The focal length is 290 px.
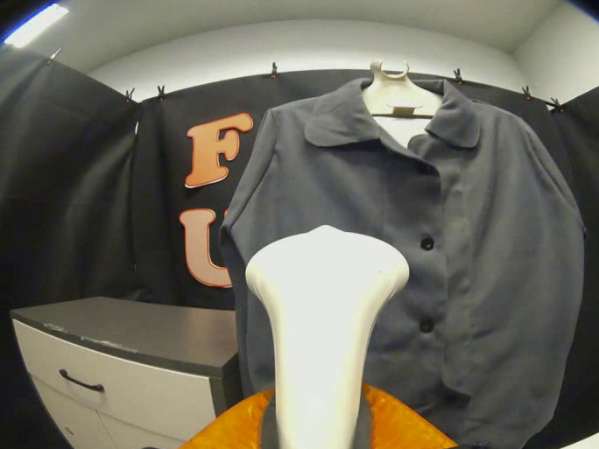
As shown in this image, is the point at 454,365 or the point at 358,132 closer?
the point at 454,365

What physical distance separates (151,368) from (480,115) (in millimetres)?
614

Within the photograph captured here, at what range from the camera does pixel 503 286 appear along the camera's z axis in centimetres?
26.0

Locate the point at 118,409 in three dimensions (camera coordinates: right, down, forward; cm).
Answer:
(-30.9, 32.3, 30.1)

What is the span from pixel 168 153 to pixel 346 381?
131.5 centimetres

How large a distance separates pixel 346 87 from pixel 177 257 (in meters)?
1.014

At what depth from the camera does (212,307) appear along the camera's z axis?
1.069m

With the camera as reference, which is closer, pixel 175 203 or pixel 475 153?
pixel 475 153

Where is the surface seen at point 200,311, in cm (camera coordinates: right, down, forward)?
(-22.4, 21.2, 58.1)

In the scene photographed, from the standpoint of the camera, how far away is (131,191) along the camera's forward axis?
1.163 metres

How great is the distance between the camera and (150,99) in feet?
4.161

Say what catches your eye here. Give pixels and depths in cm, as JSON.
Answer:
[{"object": "hanging grey shirt", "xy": [492, 231], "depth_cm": 28.2}, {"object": "white steamer", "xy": [321, 354], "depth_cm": 11.0}]

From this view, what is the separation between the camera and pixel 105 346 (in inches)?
12.57

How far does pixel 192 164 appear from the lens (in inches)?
44.51

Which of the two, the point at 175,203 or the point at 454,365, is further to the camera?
the point at 175,203

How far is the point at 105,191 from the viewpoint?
1.011 meters

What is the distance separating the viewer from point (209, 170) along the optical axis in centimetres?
110.5

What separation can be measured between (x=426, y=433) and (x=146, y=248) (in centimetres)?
127.8
